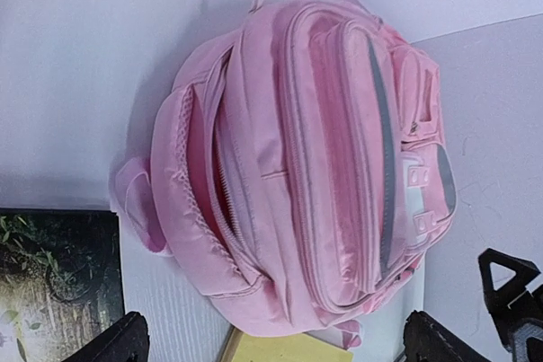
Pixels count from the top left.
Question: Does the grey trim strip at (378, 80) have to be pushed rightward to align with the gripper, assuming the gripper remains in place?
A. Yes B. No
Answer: B. No

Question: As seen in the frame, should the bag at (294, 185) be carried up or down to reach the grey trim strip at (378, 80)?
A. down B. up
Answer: B. up

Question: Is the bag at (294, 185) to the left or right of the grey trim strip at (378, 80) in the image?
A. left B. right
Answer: A. left

